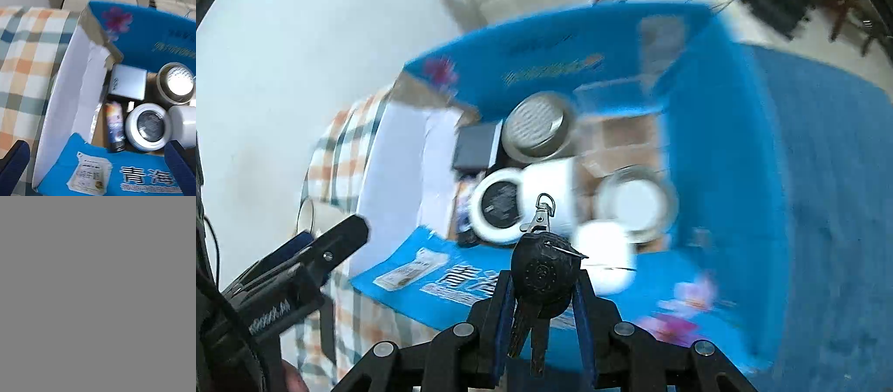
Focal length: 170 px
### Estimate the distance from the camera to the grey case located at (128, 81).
About 0.252 metres from the camera.

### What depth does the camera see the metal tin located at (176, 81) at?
0.232 metres.

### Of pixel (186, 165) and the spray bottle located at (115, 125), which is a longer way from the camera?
the spray bottle located at (115, 125)

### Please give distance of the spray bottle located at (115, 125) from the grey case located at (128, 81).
It comes to 0.070 metres.

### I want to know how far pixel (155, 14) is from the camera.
I'd estimate 0.211 metres.

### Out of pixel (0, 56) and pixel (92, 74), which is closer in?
Pixel (92, 74) is in front.

